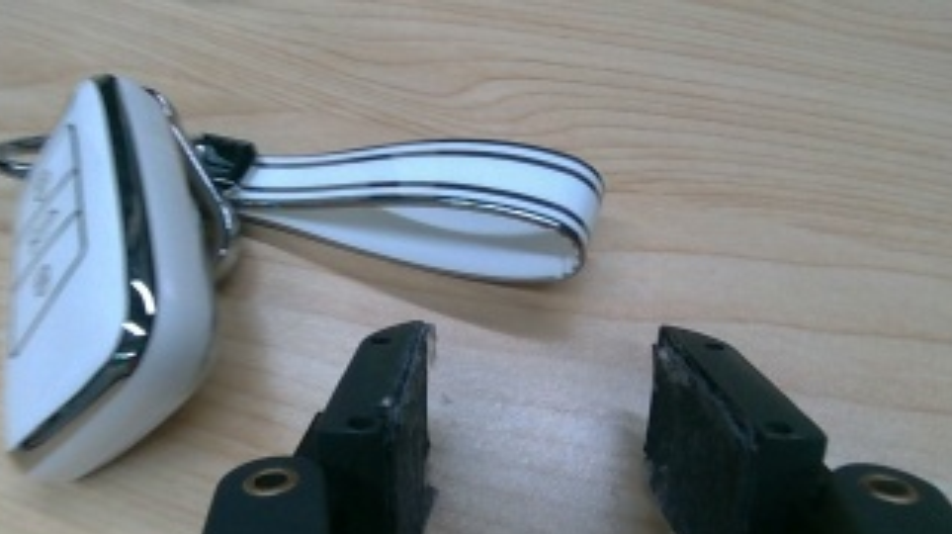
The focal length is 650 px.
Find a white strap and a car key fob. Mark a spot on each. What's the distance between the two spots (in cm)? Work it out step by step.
White strap: at (470, 209), depth ≈ 11.3 cm
Car key fob: at (111, 289), depth ≈ 9.5 cm
Gap across the image ≈ 5.5 cm
Depth gap = 11.3 - 9.5 = 1.8 cm
Total distance = √(gap across the image² + depth gap²) = √(5.5² + 1.8²) = 5.8 cm
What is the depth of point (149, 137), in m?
0.11
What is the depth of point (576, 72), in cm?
16.2
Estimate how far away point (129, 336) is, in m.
0.09
